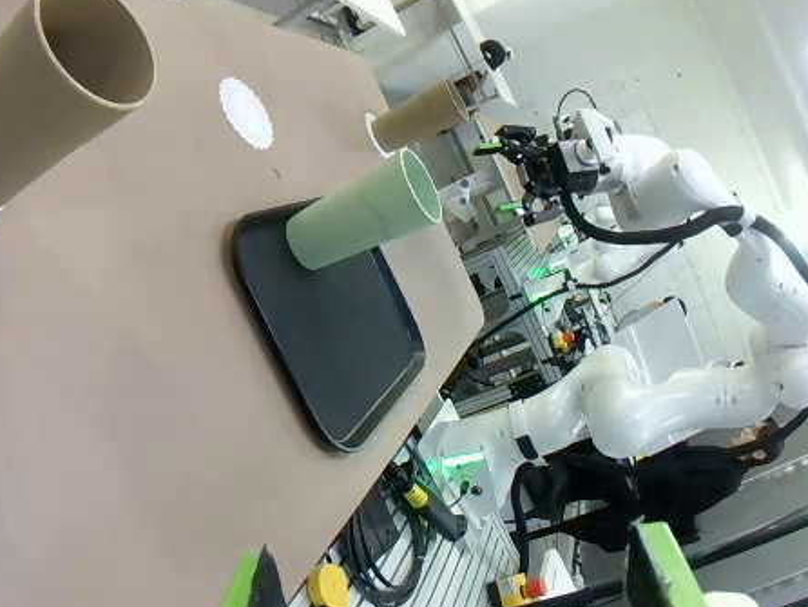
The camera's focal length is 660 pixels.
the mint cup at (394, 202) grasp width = 0.07 m
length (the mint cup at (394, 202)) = 0.17 m
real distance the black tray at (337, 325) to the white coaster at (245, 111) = 0.27 m
